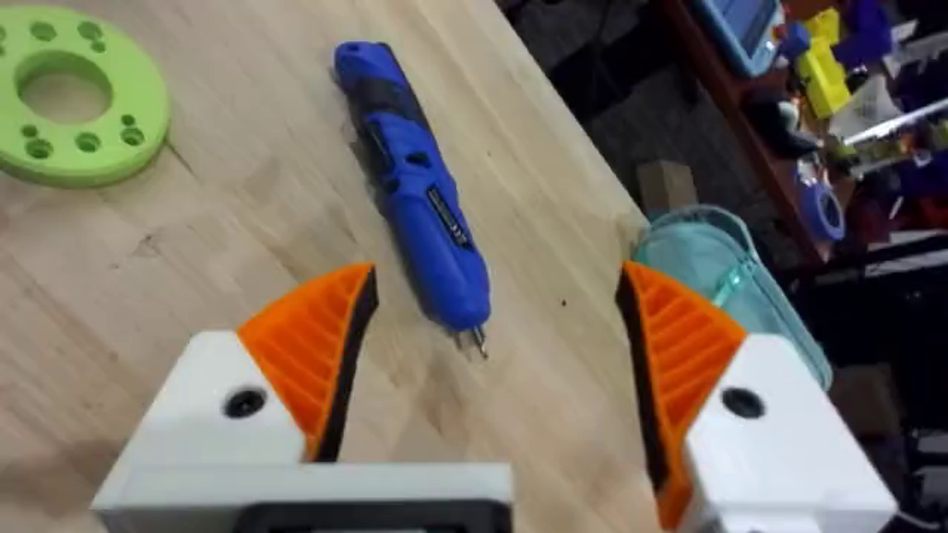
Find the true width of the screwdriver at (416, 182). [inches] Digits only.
1.2
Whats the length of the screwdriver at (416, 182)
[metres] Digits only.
0.116
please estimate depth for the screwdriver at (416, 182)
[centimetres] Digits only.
20.2
